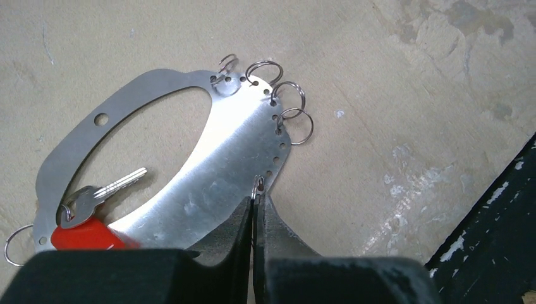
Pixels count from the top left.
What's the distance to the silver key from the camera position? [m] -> 0.154 m
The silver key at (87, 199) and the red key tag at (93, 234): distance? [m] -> 0.023 m
